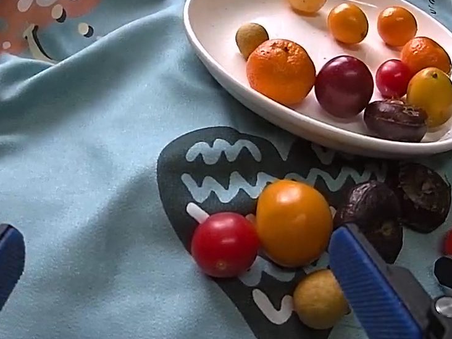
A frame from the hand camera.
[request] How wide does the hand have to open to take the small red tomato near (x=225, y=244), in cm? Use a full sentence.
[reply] The width across the small red tomato near (x=225, y=244) works out to 3.0 cm.
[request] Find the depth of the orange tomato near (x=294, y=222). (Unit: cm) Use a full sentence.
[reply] The depth of the orange tomato near (x=294, y=222) is 15.4 cm.
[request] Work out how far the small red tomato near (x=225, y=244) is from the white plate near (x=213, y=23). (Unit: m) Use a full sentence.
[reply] A straight line from the small red tomato near (x=225, y=244) to the white plate near (x=213, y=23) would be 0.194 m long.
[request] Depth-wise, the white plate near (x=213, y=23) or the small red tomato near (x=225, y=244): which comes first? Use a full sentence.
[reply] The nearer to the camera, of the white plate near (x=213, y=23) and the small red tomato near (x=225, y=244), is the small red tomato.
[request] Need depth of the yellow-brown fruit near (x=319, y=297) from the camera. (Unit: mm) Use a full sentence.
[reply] The depth of the yellow-brown fruit near (x=319, y=297) is 136 mm.
